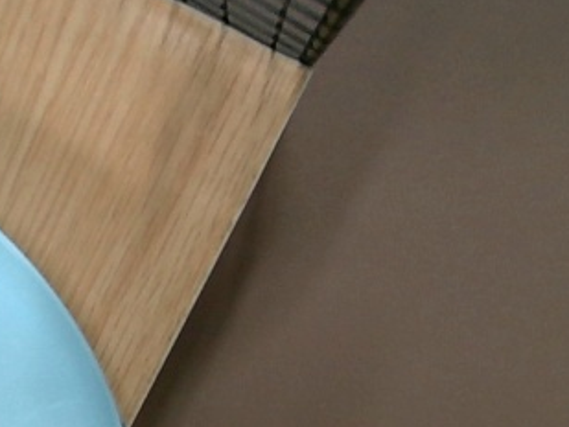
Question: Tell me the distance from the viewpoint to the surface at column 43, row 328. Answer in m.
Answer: About 0.155 metres from the camera.

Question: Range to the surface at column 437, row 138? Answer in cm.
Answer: About 33.4 centimetres.

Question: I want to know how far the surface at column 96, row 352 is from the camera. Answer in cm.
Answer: It's roughly 16.6 centimetres from the lens.

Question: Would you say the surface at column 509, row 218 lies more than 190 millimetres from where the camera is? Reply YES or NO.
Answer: YES.

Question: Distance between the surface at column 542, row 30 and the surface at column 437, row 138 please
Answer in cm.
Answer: It comes to 6.3 centimetres.

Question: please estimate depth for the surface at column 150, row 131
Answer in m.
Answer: 0.163 metres or so.

